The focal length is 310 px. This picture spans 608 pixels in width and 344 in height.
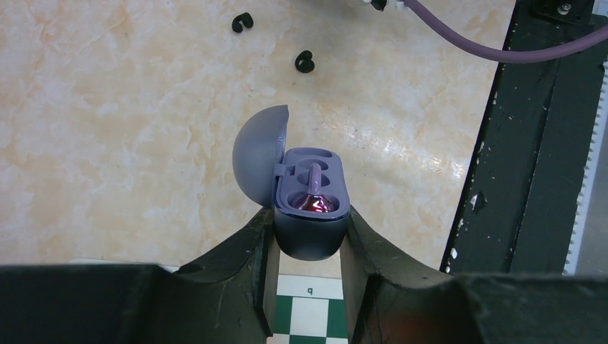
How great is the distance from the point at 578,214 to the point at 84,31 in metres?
0.613

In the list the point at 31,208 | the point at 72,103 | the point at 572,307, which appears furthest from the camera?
the point at 72,103

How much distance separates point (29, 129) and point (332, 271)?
37.9 centimetres

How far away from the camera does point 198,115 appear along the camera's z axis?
0.358 m

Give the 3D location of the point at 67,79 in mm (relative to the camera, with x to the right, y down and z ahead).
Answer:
(-287, -110, 364)

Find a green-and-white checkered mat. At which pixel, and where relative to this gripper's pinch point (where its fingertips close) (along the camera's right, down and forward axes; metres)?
(309, 314), offset (0.000, 0.127, 0.167)

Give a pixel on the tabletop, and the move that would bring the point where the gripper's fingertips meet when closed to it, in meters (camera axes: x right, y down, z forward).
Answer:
(130, 130), offset (-0.205, -0.067, 0.204)

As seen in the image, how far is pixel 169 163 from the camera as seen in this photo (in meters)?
0.346

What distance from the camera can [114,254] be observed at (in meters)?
0.327

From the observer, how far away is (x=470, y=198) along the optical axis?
13.49 inches

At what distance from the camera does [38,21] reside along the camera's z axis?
37.8 cm

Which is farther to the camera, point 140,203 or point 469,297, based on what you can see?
point 140,203

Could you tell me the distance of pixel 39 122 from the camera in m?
0.354

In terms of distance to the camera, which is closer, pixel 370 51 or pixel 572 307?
pixel 572 307

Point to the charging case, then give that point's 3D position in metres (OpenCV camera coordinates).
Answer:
[309,240], at (0.000, 0.024, 0.107)

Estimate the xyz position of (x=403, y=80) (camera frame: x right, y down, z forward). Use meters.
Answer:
(0.113, -0.109, 0.370)

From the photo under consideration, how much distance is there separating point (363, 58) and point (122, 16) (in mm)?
302

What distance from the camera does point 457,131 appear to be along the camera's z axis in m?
0.358

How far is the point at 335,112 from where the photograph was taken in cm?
36.1

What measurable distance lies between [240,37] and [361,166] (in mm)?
215
